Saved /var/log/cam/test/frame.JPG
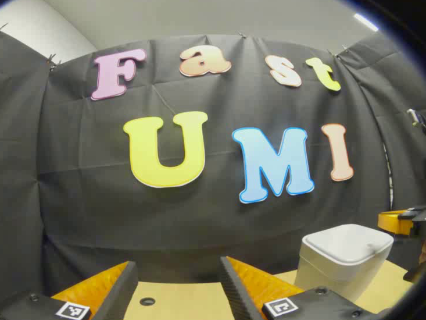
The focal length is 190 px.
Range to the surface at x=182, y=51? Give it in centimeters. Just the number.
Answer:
87.4
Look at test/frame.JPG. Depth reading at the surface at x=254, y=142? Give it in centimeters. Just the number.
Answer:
79.4
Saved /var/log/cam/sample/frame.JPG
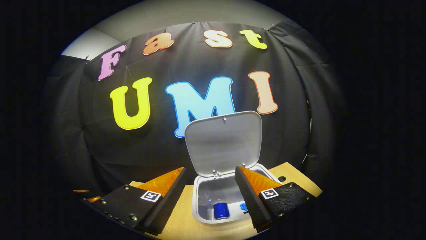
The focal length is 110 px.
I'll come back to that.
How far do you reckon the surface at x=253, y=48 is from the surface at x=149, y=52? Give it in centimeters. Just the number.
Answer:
67.5
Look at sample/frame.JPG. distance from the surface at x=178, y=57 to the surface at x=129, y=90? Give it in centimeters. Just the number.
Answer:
34.4
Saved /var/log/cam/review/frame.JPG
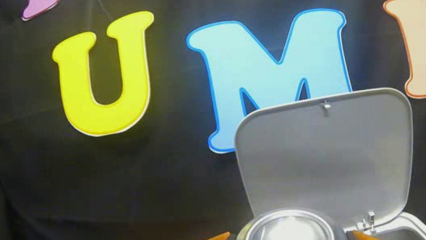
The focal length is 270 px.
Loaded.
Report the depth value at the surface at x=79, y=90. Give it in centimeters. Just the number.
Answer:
57.4
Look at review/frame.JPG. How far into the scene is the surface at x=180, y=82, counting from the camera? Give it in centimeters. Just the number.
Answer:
53.5
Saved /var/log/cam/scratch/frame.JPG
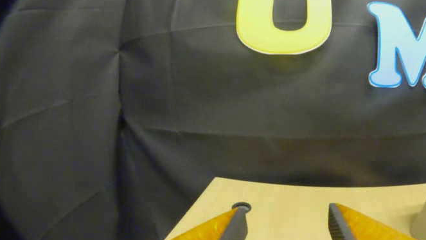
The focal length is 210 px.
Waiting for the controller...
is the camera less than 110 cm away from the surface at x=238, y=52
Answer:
yep
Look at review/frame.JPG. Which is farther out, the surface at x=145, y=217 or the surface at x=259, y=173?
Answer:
surface at x=145, y=217
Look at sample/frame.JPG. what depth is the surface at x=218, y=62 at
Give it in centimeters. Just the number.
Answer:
48.5
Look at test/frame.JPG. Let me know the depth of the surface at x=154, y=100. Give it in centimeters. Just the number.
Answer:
79.3
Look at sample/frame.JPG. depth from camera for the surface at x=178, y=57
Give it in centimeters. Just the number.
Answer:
45.8
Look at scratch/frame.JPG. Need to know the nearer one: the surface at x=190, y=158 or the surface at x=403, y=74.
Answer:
surface at x=403, y=74
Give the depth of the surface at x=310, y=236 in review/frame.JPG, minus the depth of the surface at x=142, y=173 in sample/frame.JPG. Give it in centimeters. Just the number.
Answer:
-36.5
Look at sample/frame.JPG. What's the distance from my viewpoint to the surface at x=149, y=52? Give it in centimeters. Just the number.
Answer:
43.1
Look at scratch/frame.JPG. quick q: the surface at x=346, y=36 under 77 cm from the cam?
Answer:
yep
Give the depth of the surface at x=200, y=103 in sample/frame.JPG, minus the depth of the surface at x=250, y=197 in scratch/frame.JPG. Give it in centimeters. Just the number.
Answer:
-11.2
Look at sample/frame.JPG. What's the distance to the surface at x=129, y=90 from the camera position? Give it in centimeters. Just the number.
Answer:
43.8
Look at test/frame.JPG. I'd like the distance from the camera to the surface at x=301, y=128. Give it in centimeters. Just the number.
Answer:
85.5
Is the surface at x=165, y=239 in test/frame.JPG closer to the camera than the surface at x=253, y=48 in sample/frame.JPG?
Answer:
nope
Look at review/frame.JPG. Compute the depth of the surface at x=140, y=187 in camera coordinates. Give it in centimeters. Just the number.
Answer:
56.9
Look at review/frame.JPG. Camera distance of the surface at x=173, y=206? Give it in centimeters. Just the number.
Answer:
56.0
